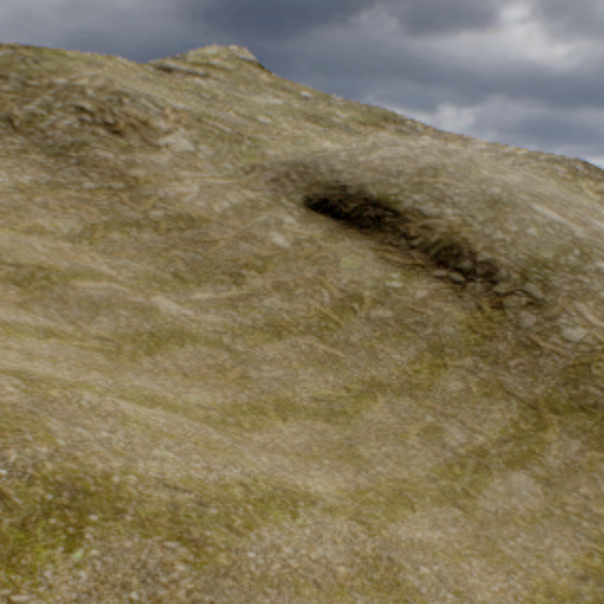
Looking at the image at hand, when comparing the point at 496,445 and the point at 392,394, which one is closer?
the point at 496,445

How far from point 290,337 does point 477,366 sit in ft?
16.0

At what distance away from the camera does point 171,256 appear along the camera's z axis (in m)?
19.7

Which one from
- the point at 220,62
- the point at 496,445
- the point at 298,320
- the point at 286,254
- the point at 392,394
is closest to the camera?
the point at 496,445

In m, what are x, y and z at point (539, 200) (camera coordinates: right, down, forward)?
(9.06, -3.68, 26.40)

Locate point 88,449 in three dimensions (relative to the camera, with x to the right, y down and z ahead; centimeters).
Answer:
(-228, 162, 724)

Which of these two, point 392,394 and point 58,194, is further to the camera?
point 58,194

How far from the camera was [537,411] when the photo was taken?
52.2ft

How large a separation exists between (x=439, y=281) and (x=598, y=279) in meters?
5.35

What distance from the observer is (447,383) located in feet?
54.5

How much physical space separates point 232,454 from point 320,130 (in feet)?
114

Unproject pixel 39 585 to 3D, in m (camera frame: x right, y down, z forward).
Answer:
(-2.19, 2.39, 5.49)

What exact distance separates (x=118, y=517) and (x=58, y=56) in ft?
114

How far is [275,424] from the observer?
12423 mm

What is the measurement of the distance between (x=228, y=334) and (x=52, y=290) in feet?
12.8

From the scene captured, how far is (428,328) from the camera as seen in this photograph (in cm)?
1856

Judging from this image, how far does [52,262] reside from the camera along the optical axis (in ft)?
53.2

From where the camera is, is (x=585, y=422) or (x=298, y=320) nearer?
(x=585, y=422)

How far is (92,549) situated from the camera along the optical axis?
5.99 meters

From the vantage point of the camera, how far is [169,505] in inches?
277

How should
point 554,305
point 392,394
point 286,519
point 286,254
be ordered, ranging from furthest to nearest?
1. point 286,254
2. point 554,305
3. point 392,394
4. point 286,519

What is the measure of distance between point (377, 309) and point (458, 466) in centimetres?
670

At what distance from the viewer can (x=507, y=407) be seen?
16.0 meters
